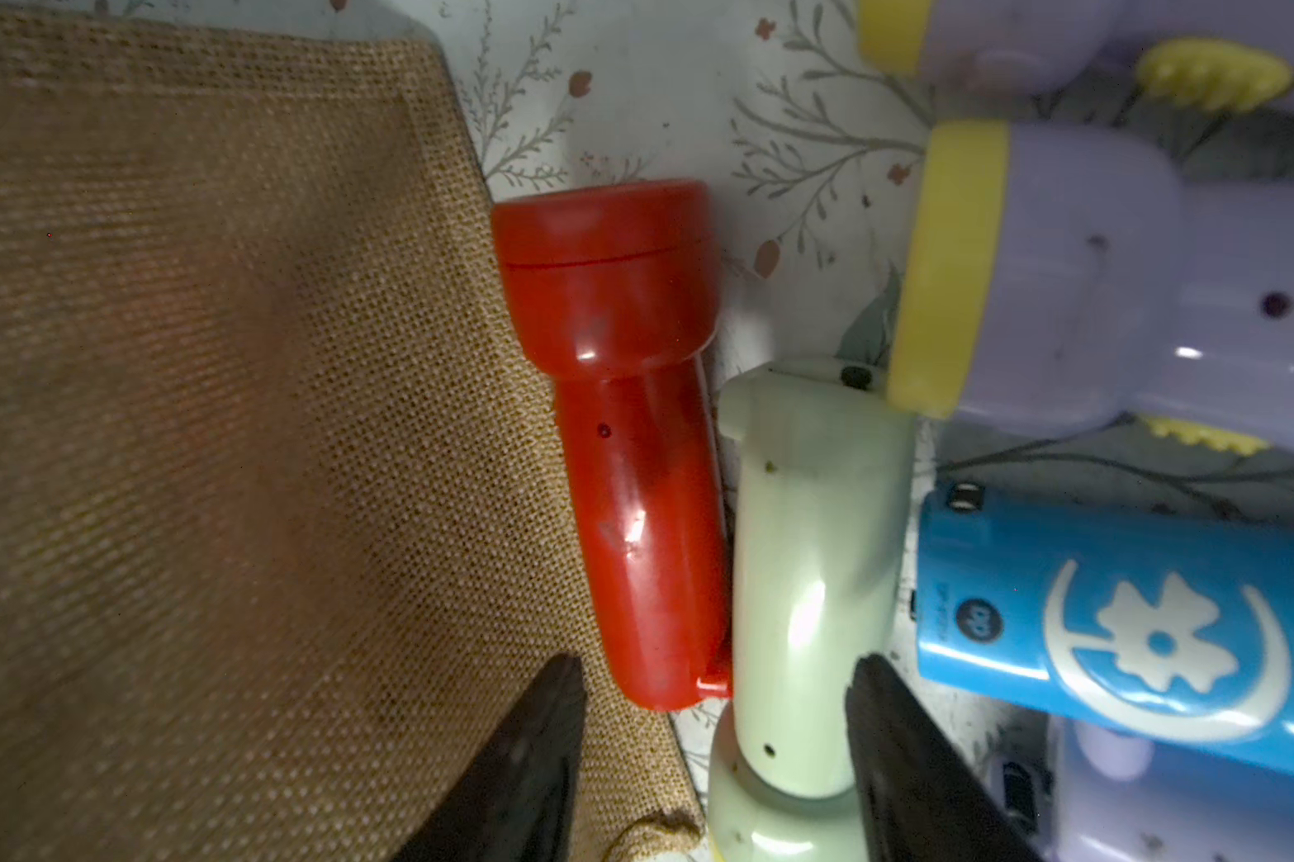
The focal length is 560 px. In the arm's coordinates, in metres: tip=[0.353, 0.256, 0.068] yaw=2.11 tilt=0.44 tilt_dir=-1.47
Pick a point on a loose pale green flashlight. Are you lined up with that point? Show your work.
Loose pale green flashlight: pixel (813, 536)
Where the gripper would land: (770, 601)
Gap right in the image ≈ 0.008 m
Gap up in the image ≈ 0.016 m
Image right, in the arm's axes = (cos(yaw), sin(yaw)) = (cos(2.11), sin(2.11)) = (-0.513, 0.858)
Image up, in the arm's axes = (-sin(yaw), cos(yaw)) = (-0.858, -0.513)
Move = gap right × image right + gap up × image up = 0.008 × (-0.513, 0.858) + 0.016 × (-0.858, -0.513) = (-0.018, -0.001) m
Goal = tip + move = (0.353, 0.256) + (-0.018, -0.001) = (0.335, 0.255) m
Distance to move = √((-0.018)² + (-0.001)²) = 0.018 m
Lined up (within 0.02 m)? 0.018 < 0.02, so yes
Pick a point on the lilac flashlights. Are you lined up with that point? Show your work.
Lilac flashlights: pixel (1240, 295)
Where the gripper would land: (770, 601)
Gap right in the image ≈ 0.061 m
Gap up in the image ≈ 0.065 m
Image right, in the arm's axes = (cos(yaw), sin(yaw)) = (cos(2.11), sin(2.11)) = (-0.513, 0.858)
Image up, in the arm's axes = (-sin(yaw), cos(yaw)) = (-0.858, -0.513)
Move = gap right × image right + gap up × image up = 0.061 × (-0.513, 0.858) + 0.065 × (-0.858, -0.513) = (-0.087, 0.019) m
Goal = tip + move = (0.353, 0.256) + (-0.087, 0.019) = (0.266, 0.275) m
Distance to move = √((-0.087)² + 0.019²) = 0.089 m
Lined up (within 0.02 m)? 0.089 ≥ 0.02, so no
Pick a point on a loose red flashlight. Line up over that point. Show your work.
Loose red flashlight: pixel (623, 399)
Where the gripper would land: (770, 601)
Gap right in the image ≈ -0.032 m
Gap up in the image ≈ 0.038 m
Image right, in the arm's axes = (cos(yaw), sin(yaw)) = (cos(2.11), sin(2.11)) = (-0.513, 0.858)
Image up, in the arm's axes = (-sin(yaw), cos(yaw)) = (-0.858, -0.513)
Move = gap right × image right + gap up × image up = -0.032 × (-0.513, 0.858) + 0.038 × (-0.858, -0.513) = (-0.016, -0.047) m
Goal = tip + move = (0.353, 0.256) + (-0.016, -0.047) = (0.337, 0.209) m
Distance to move = √((-0.016)² + (-0.047)²) = 0.050 m
Lined up to begin with (within 0.02 m)? 0.050 ≥ 0.02, so no
